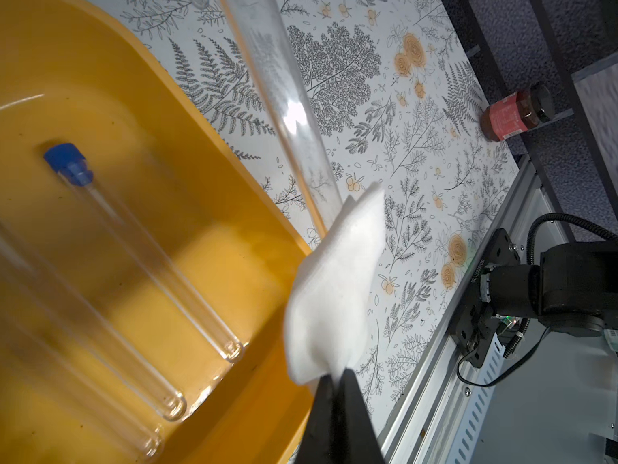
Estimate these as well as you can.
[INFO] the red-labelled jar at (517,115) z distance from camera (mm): 374
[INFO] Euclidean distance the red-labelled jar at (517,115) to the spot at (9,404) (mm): 561
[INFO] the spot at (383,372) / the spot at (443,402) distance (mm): 102
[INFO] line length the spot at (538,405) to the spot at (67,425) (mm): 552
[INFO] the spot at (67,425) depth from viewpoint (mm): 159
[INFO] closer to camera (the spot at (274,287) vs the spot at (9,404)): spot at (9,404)
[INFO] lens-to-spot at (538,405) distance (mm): 391
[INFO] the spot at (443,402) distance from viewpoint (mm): 302
